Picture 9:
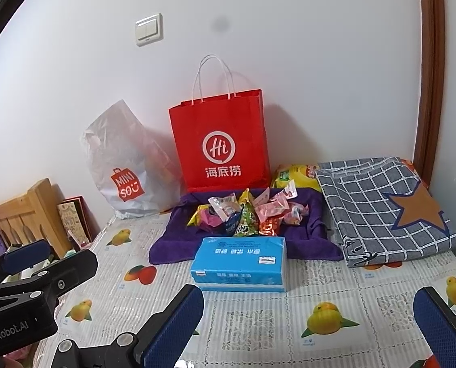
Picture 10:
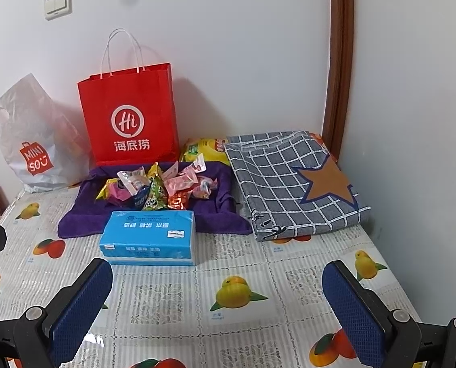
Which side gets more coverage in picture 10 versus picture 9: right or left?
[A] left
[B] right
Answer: [B] right
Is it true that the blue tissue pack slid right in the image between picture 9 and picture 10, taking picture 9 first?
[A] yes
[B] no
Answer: [B] no
